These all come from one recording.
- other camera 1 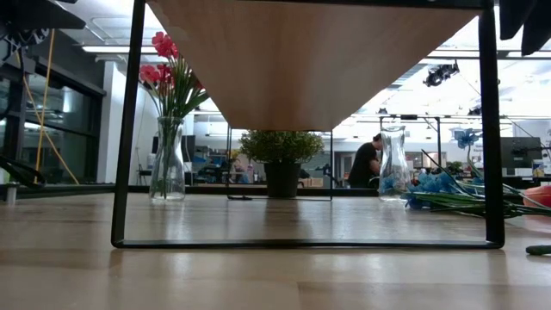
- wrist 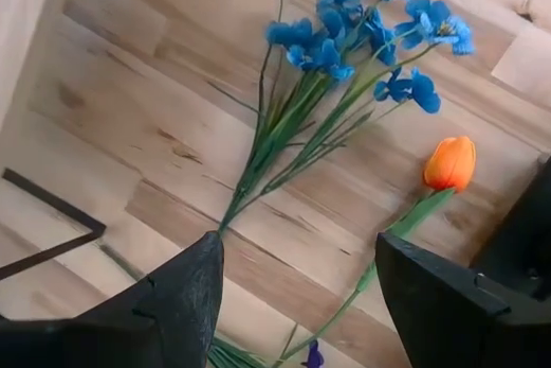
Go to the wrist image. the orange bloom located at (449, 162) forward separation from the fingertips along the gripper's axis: 14 cm.
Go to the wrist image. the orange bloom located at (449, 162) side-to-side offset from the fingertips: Right: 12 cm.
